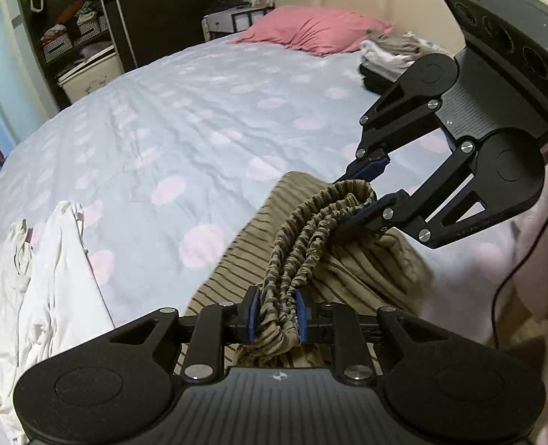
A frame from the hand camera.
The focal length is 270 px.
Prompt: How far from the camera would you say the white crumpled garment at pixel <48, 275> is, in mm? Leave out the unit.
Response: 324

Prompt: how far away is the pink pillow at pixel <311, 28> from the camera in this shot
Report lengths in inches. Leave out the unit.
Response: 35.8

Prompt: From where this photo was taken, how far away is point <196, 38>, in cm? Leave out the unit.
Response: 195.9

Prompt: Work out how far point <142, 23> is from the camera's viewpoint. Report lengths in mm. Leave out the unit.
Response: 1617

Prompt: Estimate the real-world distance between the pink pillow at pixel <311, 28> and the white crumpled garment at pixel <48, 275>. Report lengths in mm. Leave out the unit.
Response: 1185

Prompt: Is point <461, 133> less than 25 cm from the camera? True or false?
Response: true

